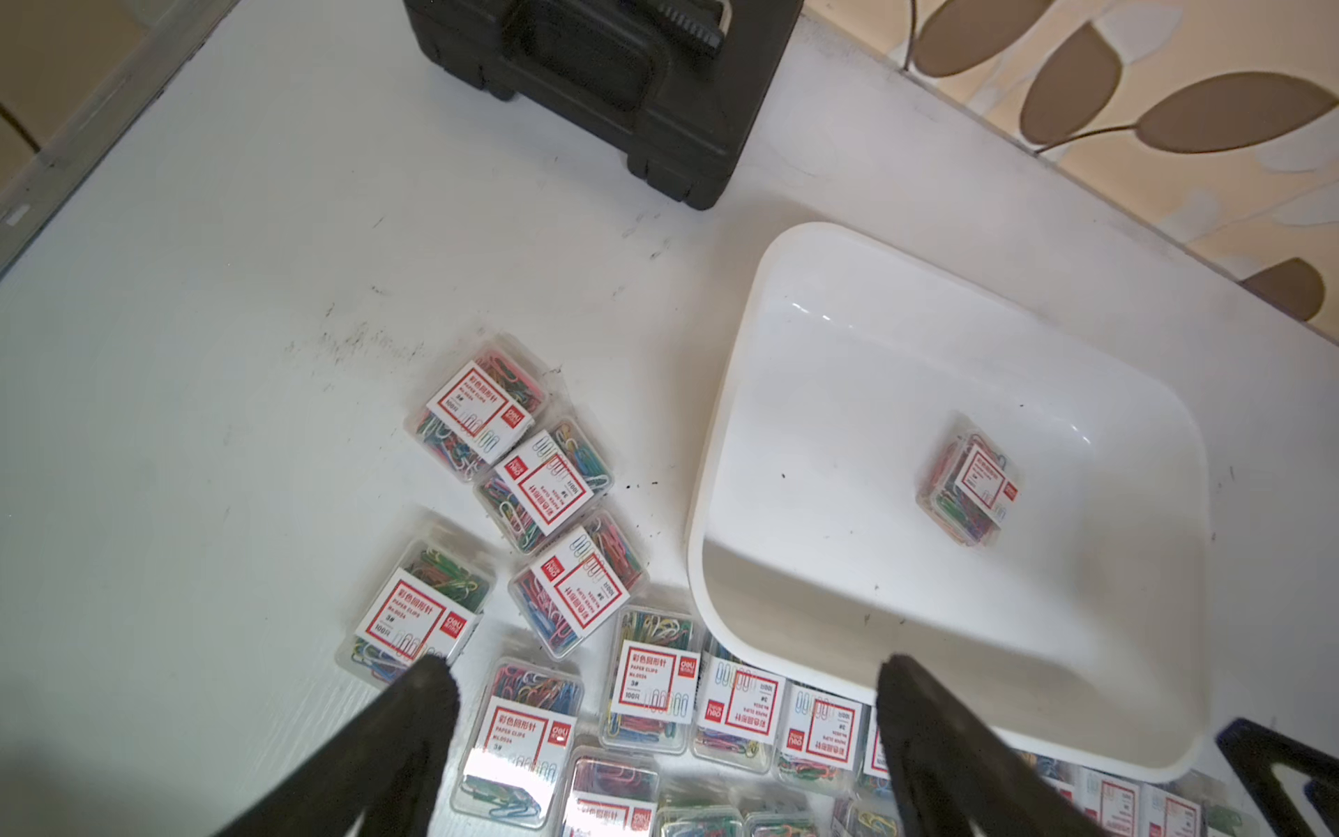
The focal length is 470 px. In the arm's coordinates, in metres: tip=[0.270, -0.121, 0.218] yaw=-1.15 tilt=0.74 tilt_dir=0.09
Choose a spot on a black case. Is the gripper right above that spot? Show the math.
Black case: pixel (588, 56)
Spot straight below the gripper: (579, 587)
Offset right in the image: about -0.007 m
Offset up in the image: about 0.322 m
Image right, in the arm's axes = (cos(yaw), sin(yaw)) = (cos(-1.15), sin(-1.15)) = (0.408, -0.913)
Image up, in the arm's axes = (-sin(yaw), cos(yaw)) = (0.913, 0.408)
Move = offset right * image right + offset up * image up = -0.007 * (0.408, -0.913) + 0.322 * (0.913, 0.408) = (0.291, 0.138) m
Target = tip + move = (0.270, -0.121) + (0.291, 0.138) = (0.561, 0.017) m
Length of the move = sqrt(0.291^2 + 0.138^2) = 0.322 m
Lined up (within 0.02 m)? 0.322 >= 0.02, so no
